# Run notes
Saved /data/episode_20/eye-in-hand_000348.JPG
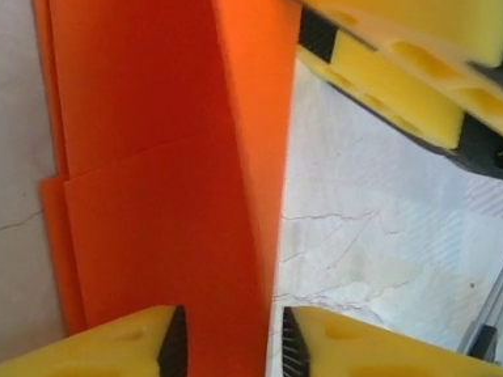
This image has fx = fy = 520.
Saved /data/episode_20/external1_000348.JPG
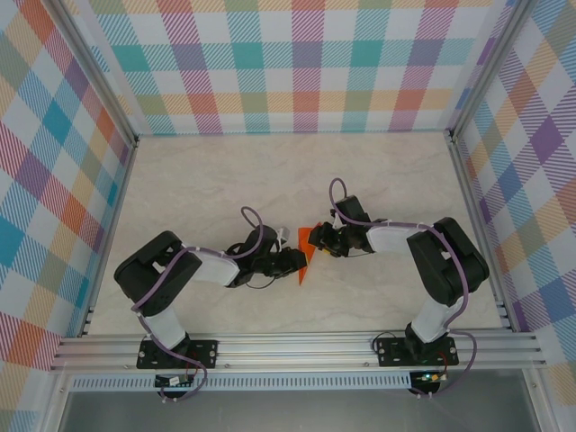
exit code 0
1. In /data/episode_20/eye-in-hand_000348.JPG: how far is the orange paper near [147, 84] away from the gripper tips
47 millimeters
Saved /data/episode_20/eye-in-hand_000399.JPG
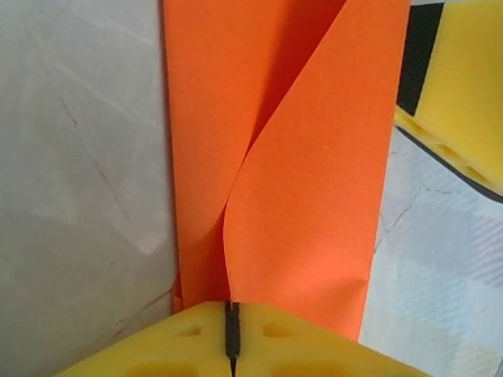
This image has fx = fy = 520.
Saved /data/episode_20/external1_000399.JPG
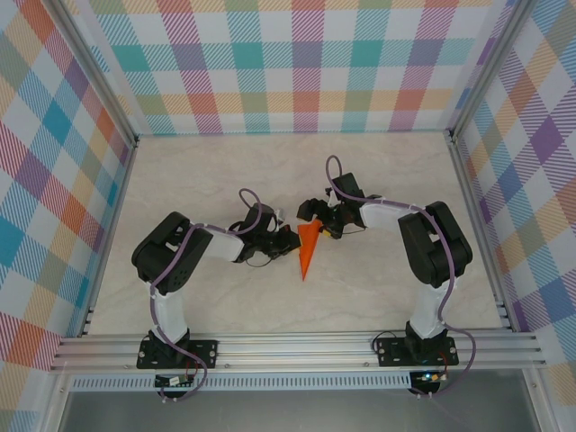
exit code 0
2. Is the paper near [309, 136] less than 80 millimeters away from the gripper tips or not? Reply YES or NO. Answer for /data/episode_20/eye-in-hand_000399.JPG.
YES
